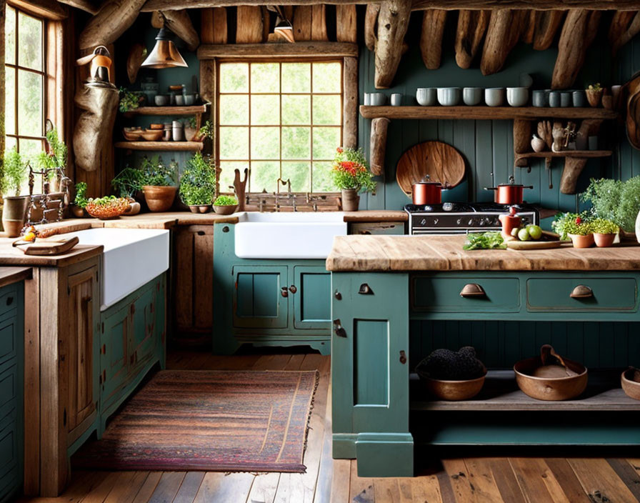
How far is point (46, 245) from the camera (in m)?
2.582
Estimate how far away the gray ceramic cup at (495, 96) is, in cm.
538.7
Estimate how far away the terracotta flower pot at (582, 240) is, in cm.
290.6
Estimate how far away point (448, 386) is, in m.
2.764
